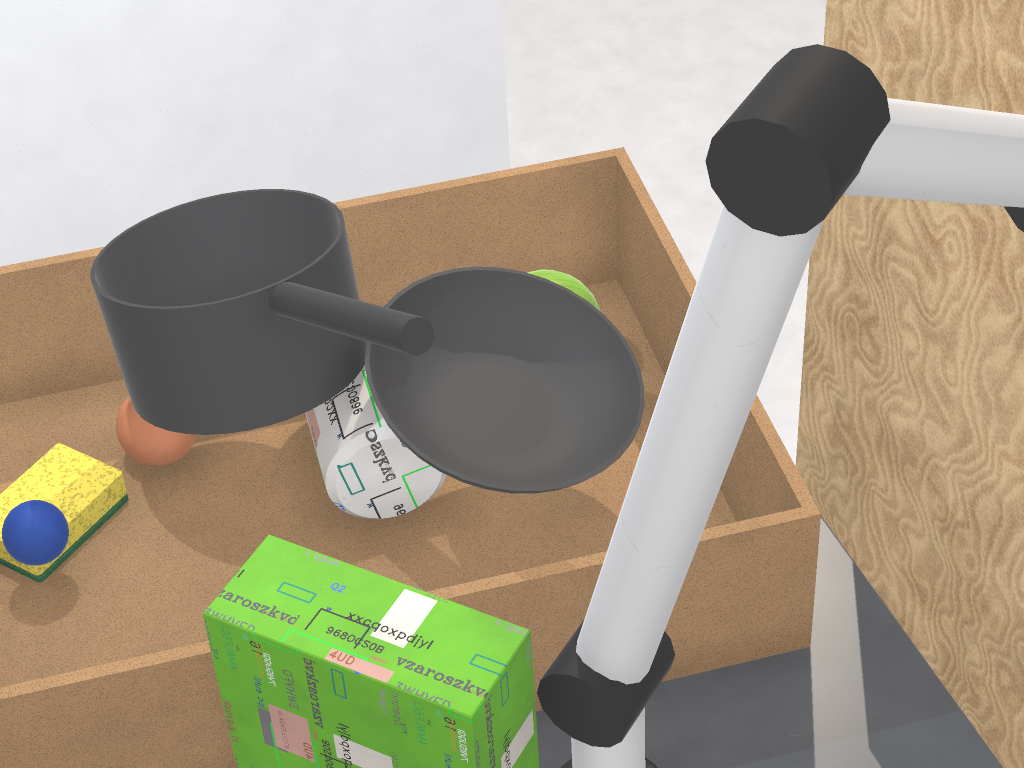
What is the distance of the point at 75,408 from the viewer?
147.0 centimetres

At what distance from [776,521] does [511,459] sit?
21.2 centimetres

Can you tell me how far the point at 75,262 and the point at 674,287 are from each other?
1.388ft

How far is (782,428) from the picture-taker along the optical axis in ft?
8.982

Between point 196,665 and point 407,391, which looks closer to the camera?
point 196,665

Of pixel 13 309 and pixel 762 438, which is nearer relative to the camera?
pixel 762 438

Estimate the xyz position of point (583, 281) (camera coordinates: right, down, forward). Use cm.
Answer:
(5.5, -7.9, 154.6)

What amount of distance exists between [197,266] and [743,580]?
0.456 metres

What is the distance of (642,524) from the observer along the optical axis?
0.957 m

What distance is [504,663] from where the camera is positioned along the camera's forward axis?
39.66 inches

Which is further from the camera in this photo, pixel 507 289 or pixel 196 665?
pixel 507 289

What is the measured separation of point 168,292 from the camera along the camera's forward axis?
55.00 inches

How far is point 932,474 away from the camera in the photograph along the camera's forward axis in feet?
5.348

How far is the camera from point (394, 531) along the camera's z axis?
1.361 m

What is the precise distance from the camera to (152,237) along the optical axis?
1.377m

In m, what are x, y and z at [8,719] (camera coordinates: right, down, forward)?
(-0.284, 0.189, 1.126)

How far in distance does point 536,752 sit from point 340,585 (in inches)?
5.70
